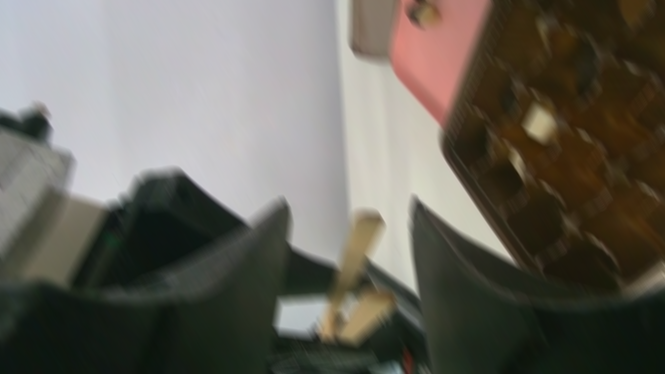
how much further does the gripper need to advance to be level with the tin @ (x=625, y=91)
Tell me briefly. 6.9 cm from the fingertips.
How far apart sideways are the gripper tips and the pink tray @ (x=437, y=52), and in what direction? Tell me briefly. Roughly 9.8 cm to the right.
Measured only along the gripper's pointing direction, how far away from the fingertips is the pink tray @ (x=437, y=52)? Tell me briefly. Roughly 28.6 cm.
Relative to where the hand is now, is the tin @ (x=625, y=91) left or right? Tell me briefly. Hmm, right.
